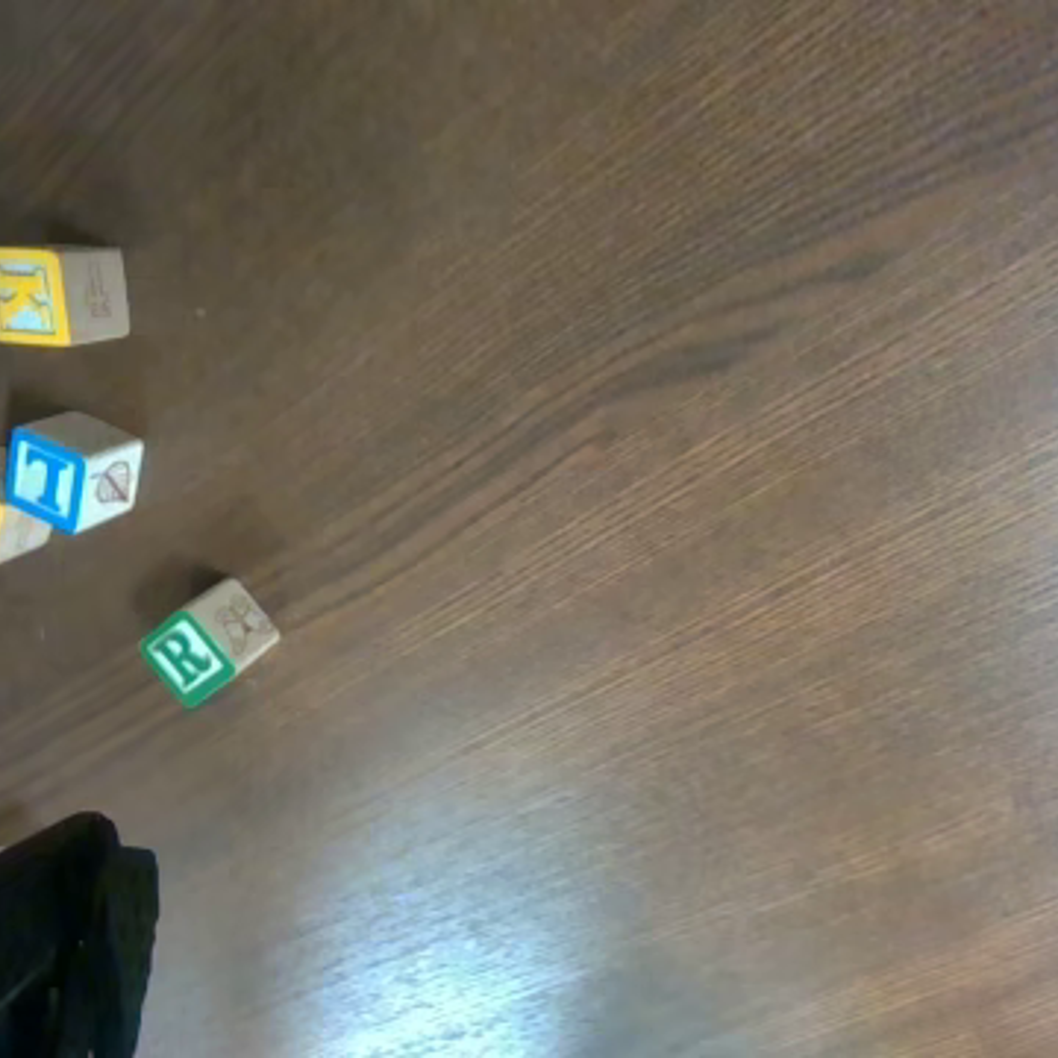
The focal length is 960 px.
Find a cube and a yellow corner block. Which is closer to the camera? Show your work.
Cube: at (210, 642), depth ≈ 33.7 cm
Yellow corner block: at (22, 268), depth ≈ 30.5 cm
Compare the depths: 30.5 < 33.7
Closer: yellow corner block
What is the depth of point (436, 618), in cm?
34.7
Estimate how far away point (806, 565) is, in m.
0.310
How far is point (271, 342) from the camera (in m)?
0.327
